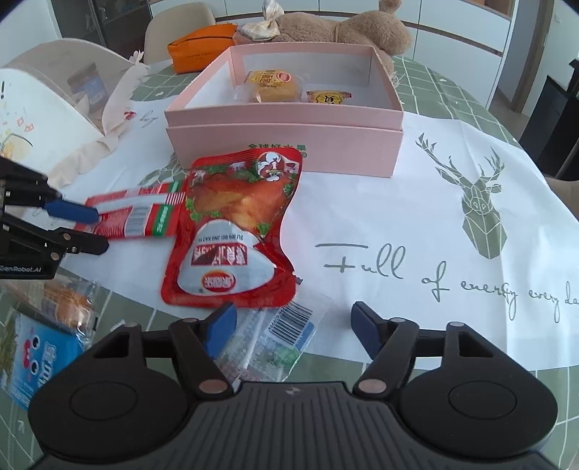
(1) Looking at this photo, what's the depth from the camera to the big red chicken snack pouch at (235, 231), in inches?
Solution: 6.7 in from the camera.
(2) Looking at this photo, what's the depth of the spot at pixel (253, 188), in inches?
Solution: 7.3 in from the camera.
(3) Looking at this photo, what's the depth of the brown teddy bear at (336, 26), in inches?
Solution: 11.4 in from the camera.
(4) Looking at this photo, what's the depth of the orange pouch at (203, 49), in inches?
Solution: 13.9 in from the camera.
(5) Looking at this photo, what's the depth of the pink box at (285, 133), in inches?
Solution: 7.7 in from the camera.
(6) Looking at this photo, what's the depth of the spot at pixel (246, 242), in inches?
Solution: 6.6 in from the camera.
